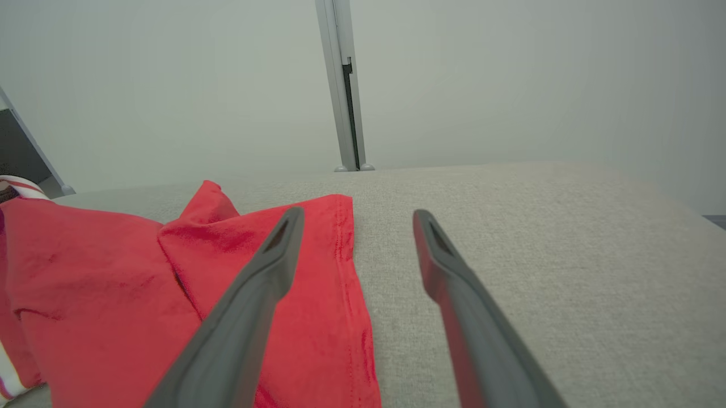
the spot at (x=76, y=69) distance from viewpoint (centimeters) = 67.6
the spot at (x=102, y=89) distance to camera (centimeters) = 69.6
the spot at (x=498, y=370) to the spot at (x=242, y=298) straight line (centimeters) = 5.9
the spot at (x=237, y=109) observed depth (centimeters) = 68.5
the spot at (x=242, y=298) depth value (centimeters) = 6.7
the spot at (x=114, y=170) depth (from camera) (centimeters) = 82.8
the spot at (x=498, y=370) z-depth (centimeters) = 5.4
